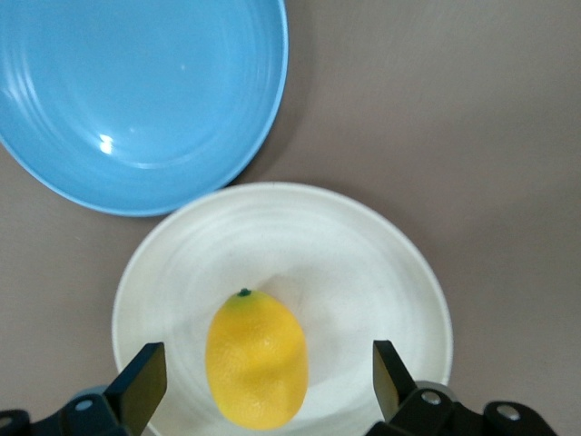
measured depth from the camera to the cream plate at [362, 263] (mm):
221
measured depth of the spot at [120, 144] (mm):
234
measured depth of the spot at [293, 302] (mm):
239
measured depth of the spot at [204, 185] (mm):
214
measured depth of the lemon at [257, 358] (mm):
191
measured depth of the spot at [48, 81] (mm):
225
